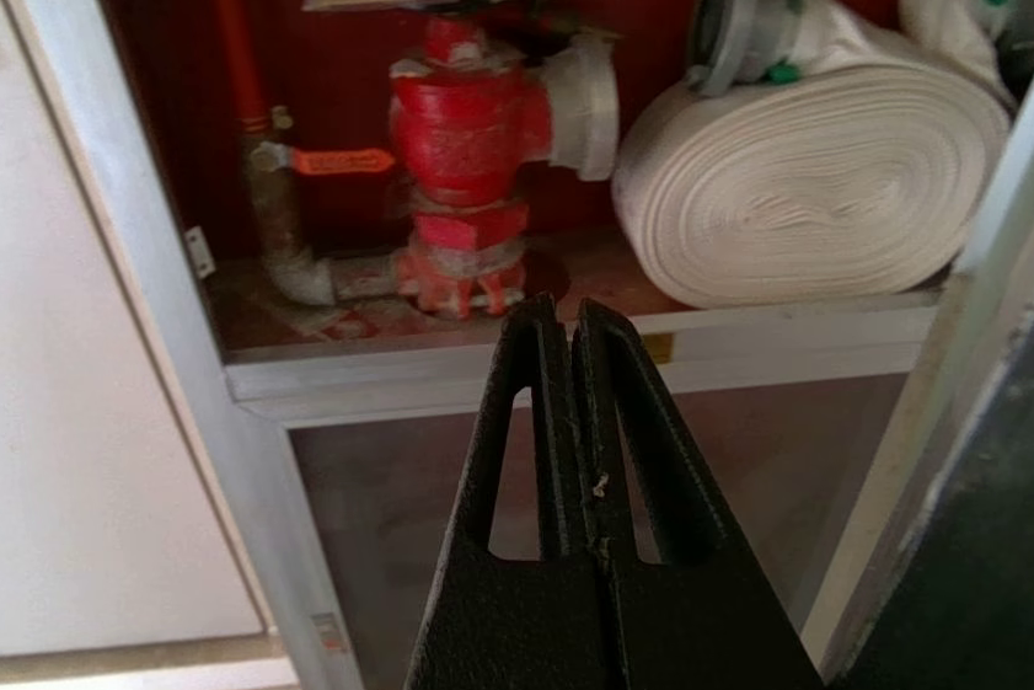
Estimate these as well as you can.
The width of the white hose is 26.7 cm.
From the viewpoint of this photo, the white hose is 61.2 cm away.
